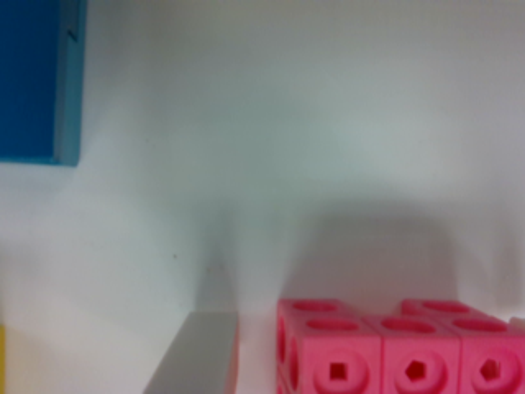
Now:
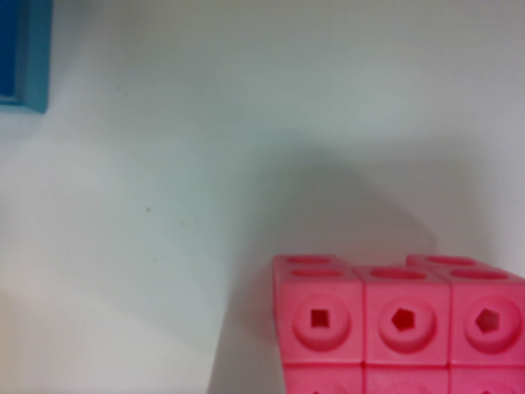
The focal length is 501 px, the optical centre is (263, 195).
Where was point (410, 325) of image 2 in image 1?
[422, 376]
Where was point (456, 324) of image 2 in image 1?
[465, 374]
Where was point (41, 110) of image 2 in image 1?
[74, 164]
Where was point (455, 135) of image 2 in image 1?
[459, 185]
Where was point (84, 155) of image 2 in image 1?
[112, 205]
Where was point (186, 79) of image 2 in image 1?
[209, 134]
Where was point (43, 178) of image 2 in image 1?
[73, 227]
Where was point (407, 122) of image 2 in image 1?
[415, 173]
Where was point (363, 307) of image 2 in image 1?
[380, 360]
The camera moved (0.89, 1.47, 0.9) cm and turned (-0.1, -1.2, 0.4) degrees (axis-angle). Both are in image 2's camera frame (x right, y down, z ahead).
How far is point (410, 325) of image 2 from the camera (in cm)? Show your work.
In image 1: (422, 376)
Lens distortion: small
With the camera's turn undone = (422, 376) rotated by (0.1, 1.2, -0.4) degrees = (435, 375)
Shift in y = 375 - 325 = 50 px
Pixels from centre = 375 - 195 = 180 px
Depth = (focal length · move down - pixels from centre · move ahead) / shift = (501 · 1.47 - 180 · 0.9) / 50 = (736.47 - 162) / 50 = 574.47 / 50 = 11.5 cm
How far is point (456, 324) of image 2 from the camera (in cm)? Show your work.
In image 1: (465, 374)
Lens distortion: small
With the camera's turn undone = (465, 374) rotated by (0.1, 1.2, -0.4) degrees = (478, 373)
Shift in y = 373 - 324 = 49 px
Pixels from centre = 373 - 195 = 178 px
Depth = (focal length · move down - pixels from centre · move ahead) / shift = (501 · 1.47 - 178 · 0.9) / 49 = (736.47 - 160.2) / 49 = 576.27 / 49 = 11.8 cm
